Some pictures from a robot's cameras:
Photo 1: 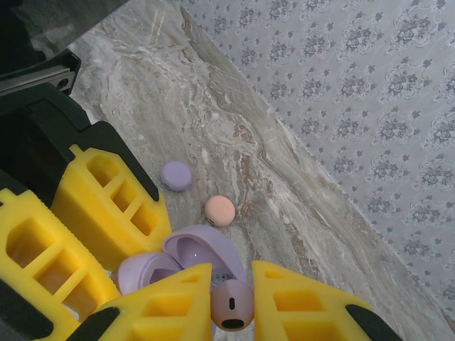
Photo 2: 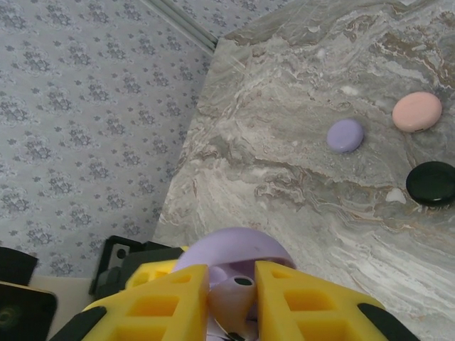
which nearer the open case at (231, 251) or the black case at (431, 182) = The open case.
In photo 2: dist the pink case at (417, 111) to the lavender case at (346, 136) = 3.3 inches.
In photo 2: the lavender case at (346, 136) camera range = 14.8 inches.
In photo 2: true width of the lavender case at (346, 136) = 1.9 inches.
